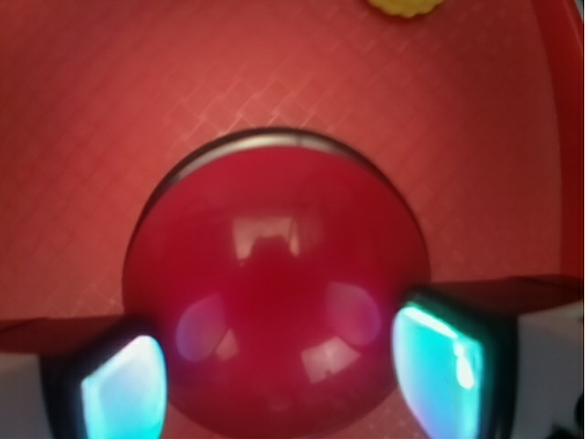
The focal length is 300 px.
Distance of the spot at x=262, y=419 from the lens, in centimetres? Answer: Maybe 6.9 centimetres.
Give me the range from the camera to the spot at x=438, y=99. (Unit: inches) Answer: I'd estimate 3.8 inches.
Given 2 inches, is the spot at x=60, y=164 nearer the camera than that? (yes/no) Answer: no
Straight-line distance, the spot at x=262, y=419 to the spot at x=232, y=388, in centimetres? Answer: Just about 1.1 centimetres.
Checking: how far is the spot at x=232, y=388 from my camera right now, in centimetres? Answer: I'd estimate 6.8 centimetres.
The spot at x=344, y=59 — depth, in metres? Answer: It's about 0.096 metres away.
